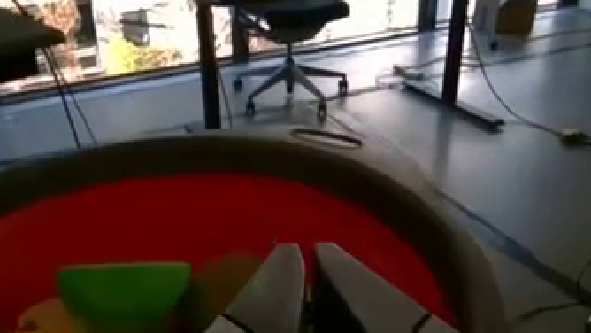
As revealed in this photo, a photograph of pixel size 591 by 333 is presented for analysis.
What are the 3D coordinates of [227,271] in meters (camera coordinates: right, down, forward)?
(-0.025, 0.038, 0.208)

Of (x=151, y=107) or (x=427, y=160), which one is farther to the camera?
(x=151, y=107)

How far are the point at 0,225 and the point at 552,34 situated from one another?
182.72 inches

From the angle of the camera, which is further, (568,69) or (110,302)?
(568,69)

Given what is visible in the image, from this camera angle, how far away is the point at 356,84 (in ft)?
11.167

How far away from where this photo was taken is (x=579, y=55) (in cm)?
382.1

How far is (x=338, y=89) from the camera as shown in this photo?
10.855ft

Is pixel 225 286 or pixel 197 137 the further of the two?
pixel 197 137

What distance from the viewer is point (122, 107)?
10.565 ft

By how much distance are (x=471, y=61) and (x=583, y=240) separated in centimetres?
197.3

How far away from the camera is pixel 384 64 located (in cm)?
365.8

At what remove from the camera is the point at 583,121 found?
2.914m

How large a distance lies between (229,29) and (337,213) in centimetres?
339.1

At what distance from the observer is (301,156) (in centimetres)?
24.4

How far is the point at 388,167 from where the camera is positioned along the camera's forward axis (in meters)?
0.229

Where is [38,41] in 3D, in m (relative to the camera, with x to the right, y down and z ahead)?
(-0.368, -0.178, 0.792)

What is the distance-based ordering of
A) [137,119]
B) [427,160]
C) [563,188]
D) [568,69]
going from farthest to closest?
[568,69] → [137,119] → [427,160] → [563,188]

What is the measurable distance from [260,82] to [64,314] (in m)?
3.252

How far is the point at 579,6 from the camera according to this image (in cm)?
499.4

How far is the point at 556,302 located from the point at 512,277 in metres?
0.146

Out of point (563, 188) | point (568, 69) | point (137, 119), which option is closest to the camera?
point (563, 188)

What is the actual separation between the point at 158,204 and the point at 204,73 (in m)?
2.242

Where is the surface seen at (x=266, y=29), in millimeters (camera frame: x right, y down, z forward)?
(-143, -653, 2723)
